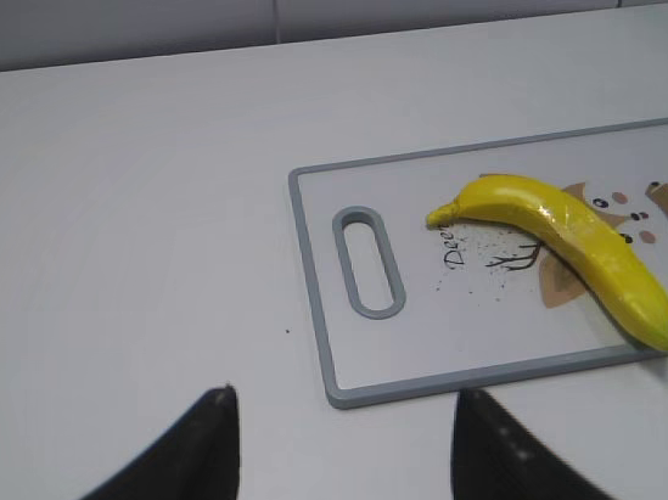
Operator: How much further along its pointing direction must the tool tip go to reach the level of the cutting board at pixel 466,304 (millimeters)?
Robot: 282
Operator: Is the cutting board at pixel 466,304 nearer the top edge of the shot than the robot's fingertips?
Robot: yes
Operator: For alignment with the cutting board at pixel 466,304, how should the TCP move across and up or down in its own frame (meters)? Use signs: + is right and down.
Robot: (0.087, 0.093)
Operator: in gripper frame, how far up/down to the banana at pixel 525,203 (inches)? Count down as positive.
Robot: 1.3
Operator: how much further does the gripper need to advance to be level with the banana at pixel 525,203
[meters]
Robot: 0.328
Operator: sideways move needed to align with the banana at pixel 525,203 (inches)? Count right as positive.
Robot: 5.3
